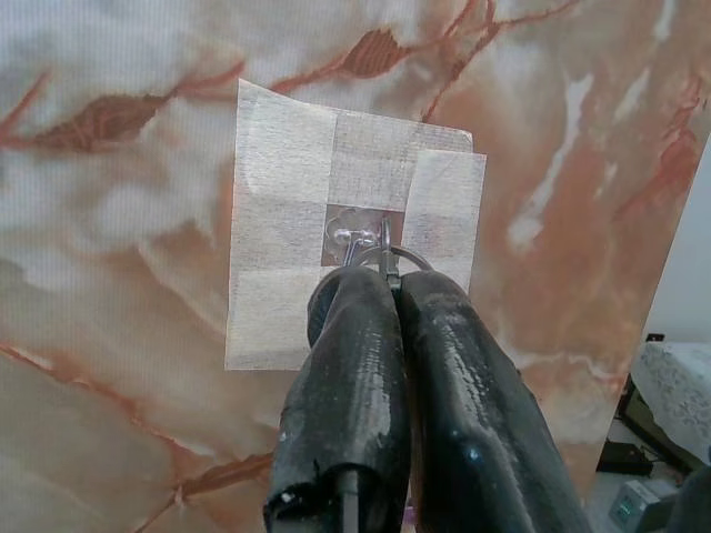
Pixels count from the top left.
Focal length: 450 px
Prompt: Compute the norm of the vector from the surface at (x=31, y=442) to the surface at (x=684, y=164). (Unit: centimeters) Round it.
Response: Somewhere around 31 cm.

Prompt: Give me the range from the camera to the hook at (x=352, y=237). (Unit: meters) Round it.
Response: Looks like 0.18 m.

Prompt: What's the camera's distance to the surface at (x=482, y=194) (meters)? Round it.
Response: It's about 0.19 m away.

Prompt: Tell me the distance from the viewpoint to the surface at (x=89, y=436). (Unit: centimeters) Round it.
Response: I'd estimate 17 cm.

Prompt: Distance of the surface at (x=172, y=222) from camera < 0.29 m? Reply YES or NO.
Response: YES

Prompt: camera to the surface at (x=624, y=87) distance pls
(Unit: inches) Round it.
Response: 8 in from the camera.

